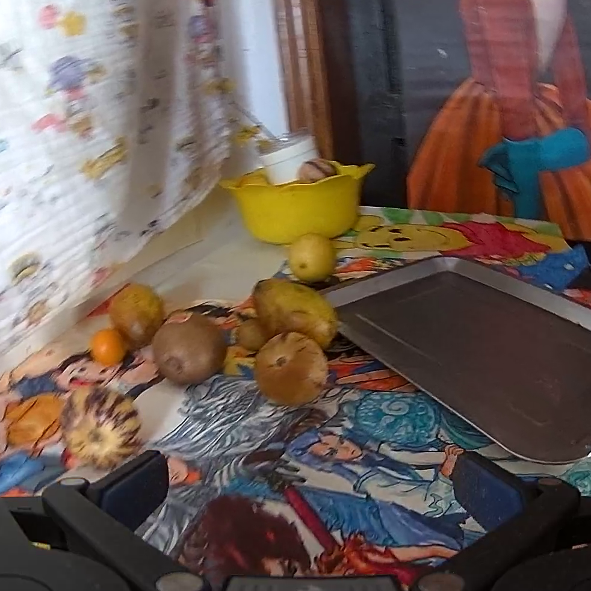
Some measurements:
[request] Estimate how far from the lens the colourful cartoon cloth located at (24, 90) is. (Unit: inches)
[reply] 10.4 in
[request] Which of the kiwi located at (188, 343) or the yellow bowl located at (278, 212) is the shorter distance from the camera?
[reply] The kiwi
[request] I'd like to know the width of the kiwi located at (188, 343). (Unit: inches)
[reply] 2.1 in
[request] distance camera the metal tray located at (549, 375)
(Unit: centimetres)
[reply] 28.9 cm
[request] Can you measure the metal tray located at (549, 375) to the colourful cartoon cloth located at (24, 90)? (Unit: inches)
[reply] 18.4 in
